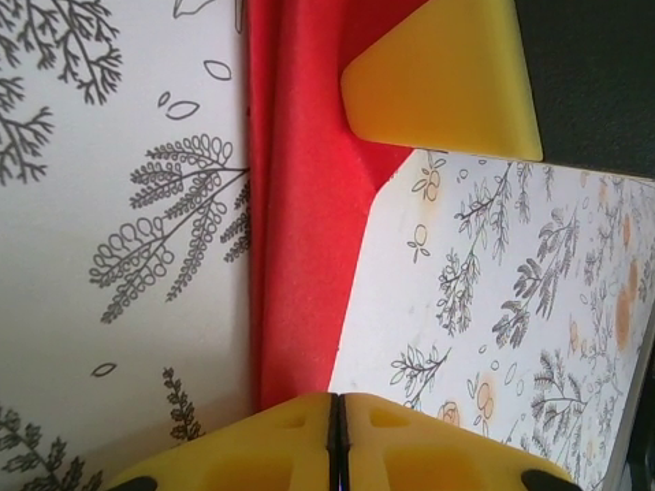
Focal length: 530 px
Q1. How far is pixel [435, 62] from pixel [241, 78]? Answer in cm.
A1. 3.4

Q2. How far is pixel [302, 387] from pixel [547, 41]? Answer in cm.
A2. 7.3

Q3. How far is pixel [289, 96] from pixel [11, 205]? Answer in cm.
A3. 4.9

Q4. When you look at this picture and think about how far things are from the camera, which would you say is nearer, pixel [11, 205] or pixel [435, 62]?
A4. pixel [11, 205]

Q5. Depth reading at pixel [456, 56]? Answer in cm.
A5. 9.0

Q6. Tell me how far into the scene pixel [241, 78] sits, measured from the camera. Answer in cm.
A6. 9.0

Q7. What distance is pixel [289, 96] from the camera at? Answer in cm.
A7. 9.4

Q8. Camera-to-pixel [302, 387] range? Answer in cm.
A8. 10.1

